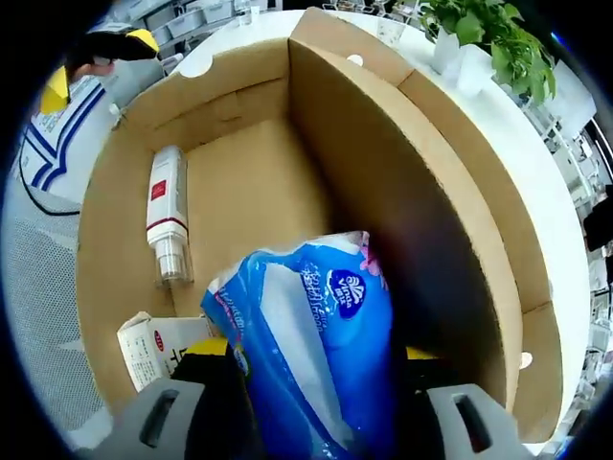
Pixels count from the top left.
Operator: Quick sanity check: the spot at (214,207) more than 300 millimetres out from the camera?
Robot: No.
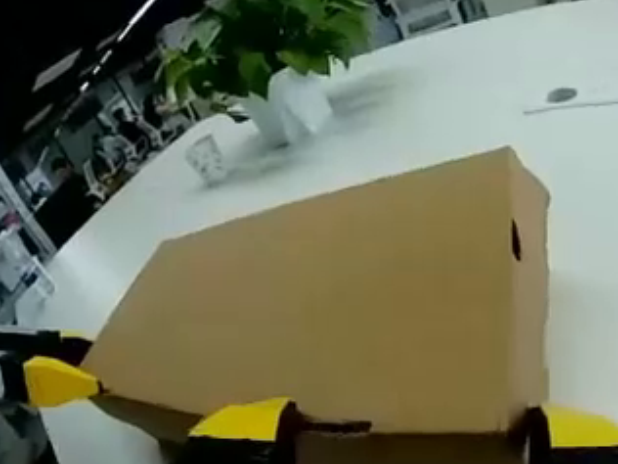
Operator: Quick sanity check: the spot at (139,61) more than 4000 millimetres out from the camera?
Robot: Yes.
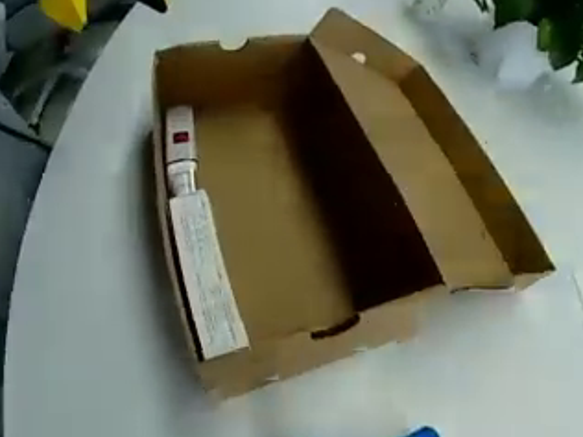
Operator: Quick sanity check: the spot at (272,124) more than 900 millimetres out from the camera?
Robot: No.
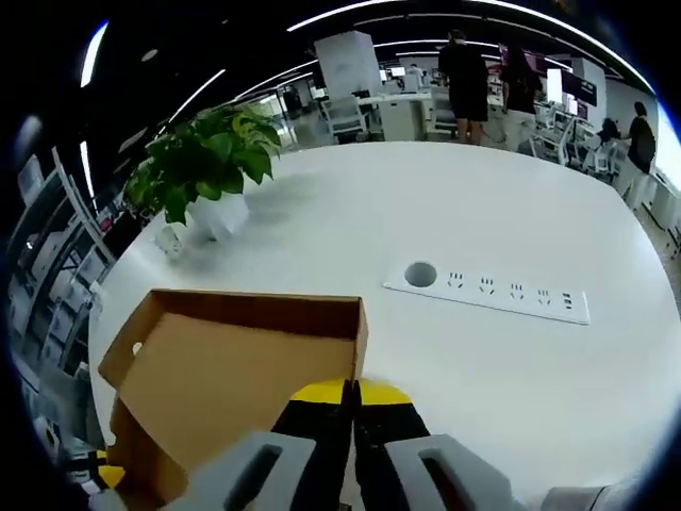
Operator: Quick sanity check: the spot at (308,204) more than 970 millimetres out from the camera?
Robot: No.
